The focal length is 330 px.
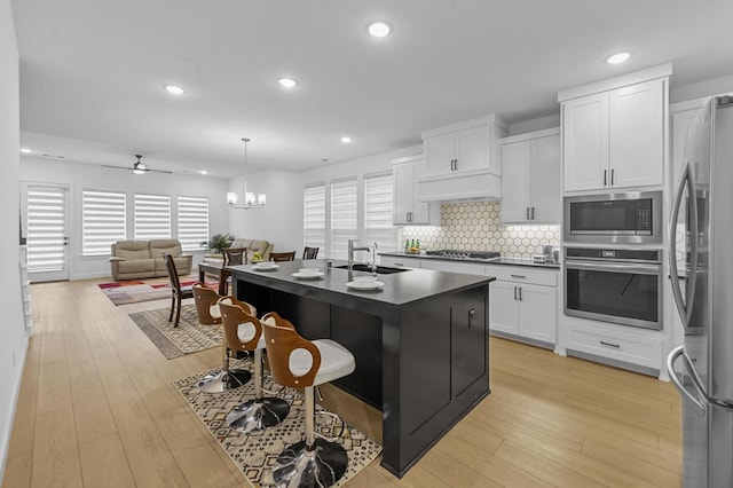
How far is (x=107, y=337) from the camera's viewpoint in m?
4.06

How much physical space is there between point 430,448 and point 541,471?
2.01 ft

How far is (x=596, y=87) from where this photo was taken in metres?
3.34

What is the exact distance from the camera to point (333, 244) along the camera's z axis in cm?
750

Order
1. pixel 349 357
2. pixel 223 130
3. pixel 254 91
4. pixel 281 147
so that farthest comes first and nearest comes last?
1. pixel 281 147
2. pixel 223 130
3. pixel 254 91
4. pixel 349 357

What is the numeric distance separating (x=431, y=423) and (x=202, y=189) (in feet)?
32.8

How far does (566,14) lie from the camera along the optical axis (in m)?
2.34

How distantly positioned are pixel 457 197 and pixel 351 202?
115 inches

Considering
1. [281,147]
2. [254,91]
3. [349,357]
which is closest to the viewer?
[349,357]

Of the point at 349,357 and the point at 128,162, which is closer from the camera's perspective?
the point at 349,357

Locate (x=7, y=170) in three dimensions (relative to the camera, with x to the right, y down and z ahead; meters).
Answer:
(-2.60, -0.54, 2.41)

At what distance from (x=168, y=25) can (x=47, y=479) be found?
3000 millimetres

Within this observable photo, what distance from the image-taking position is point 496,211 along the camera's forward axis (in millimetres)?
4762

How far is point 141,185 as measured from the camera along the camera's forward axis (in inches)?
354

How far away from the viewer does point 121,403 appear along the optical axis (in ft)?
8.27

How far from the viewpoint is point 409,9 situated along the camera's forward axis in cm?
232

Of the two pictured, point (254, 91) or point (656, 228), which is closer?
point (656, 228)

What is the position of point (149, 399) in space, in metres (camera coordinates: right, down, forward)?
(-1.69, 1.21, 2.59)

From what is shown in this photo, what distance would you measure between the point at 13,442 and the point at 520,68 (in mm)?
4767

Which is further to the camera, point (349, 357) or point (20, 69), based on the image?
point (20, 69)

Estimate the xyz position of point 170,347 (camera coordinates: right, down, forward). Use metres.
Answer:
(-2.18, 1.15, 3.69)

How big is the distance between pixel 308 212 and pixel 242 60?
521 cm

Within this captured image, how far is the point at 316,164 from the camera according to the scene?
755 centimetres
